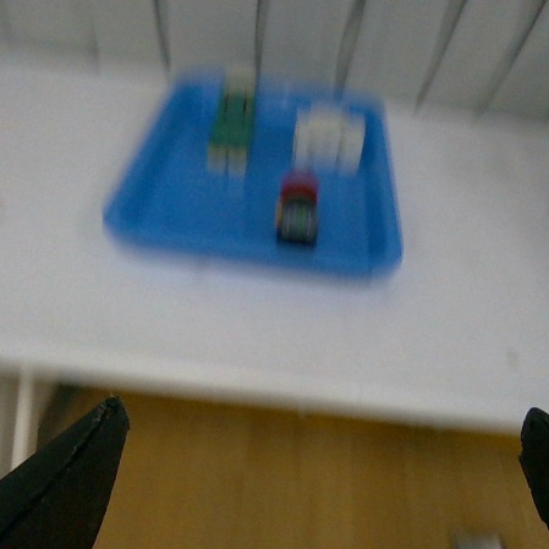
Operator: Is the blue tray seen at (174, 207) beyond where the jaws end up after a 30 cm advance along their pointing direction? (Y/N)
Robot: Y
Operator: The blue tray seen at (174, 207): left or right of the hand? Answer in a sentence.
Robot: The blue tray seen at (174, 207) lies to the gripper's left.
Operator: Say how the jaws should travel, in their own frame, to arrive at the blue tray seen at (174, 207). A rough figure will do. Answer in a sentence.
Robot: Measured from the fingertips in the gripper frame, the blue tray seen at (174, 207) lies 11 cm to the left, 9 cm down and 39 cm forward.
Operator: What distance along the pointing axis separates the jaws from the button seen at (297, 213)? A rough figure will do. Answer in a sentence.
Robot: The forward distance from the fingertips along the gripper's pointing direction to the button seen at (297, 213) is 34 cm.
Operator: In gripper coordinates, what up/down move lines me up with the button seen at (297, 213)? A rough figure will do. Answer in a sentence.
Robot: For the arm to point straight at the button seen at (297, 213), its up/down shift in the gripper frame is 8 cm down.
